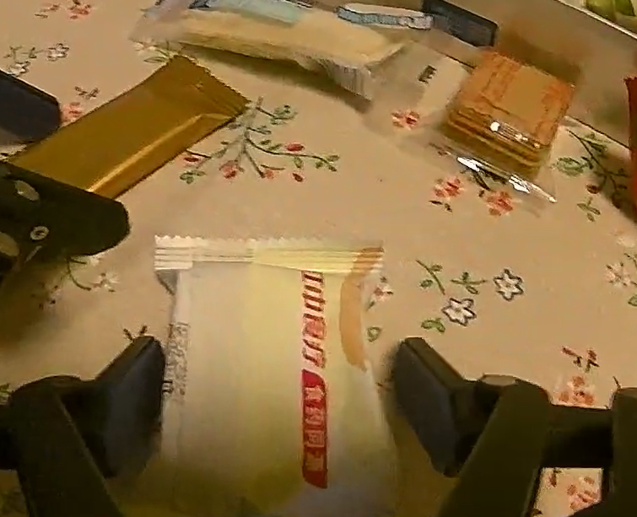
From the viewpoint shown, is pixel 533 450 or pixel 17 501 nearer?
pixel 533 450

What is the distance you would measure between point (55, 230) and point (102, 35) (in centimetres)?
13.5

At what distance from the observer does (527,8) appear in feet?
0.66

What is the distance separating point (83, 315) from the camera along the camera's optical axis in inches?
6.78

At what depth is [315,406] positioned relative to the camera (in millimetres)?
136

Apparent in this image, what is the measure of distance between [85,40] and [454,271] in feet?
0.59

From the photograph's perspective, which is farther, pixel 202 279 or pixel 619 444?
pixel 202 279

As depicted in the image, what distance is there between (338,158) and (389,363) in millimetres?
76

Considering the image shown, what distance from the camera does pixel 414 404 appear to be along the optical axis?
124 mm

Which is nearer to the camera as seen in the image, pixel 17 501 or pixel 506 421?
pixel 506 421

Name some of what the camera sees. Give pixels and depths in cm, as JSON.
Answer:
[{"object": "gold packet", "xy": [131, 140], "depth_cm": 20.0}]

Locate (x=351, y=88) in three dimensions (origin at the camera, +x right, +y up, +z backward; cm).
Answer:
(1.2, 6.0, -21.5)

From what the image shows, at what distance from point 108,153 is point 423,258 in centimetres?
10.6

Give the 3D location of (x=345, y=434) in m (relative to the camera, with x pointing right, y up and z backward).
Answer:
(0.006, -0.039, -0.134)

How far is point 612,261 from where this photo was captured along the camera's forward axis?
0.19 meters

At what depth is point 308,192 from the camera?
0.20 m

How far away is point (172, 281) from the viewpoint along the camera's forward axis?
0.560 feet

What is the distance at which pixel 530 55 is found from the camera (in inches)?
8.37
